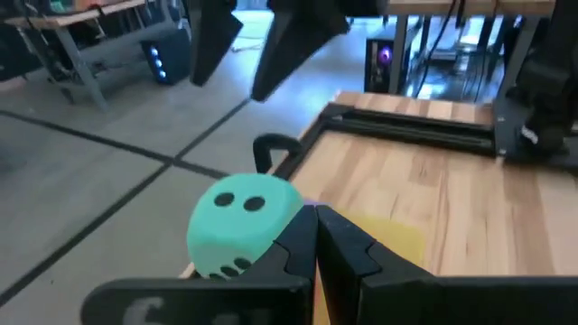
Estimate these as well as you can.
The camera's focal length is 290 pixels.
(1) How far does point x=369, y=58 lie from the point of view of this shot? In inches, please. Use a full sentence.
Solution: The estimated depth of point x=369, y=58 from the camera is 90.0in.
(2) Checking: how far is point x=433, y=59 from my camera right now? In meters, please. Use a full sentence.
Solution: From where the picture was taken, point x=433, y=59 is about 2.498m away.
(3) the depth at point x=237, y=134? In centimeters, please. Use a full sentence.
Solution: Relative to the camera, point x=237, y=134 sits at a depth of 232.2cm.
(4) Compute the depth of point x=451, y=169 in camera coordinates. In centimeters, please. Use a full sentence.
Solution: Point x=451, y=169 is at a depth of 47.6cm.
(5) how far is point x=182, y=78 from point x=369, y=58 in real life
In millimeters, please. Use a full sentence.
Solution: The real-world distance between point x=369, y=58 and point x=182, y=78 is approximately 2229mm.
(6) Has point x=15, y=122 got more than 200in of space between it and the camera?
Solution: No
